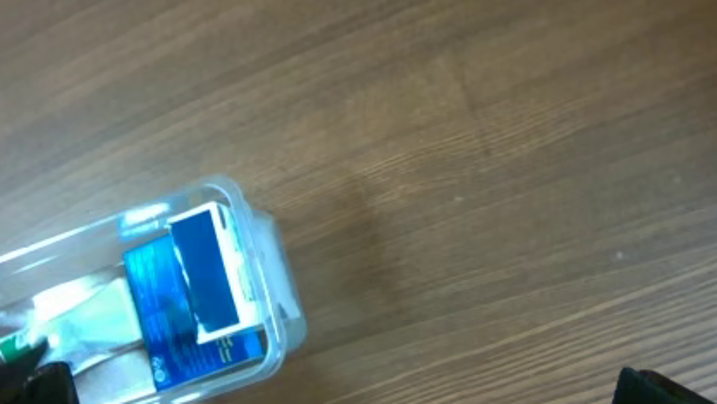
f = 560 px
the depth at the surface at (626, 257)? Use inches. 15.5
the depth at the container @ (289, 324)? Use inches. 16.9
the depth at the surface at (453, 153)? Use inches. 16.9
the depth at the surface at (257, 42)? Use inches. 18.8
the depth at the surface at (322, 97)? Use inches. 18.1
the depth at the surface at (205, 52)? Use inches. 19.2
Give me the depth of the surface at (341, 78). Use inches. 18.0
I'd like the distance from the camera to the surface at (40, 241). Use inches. 19.5
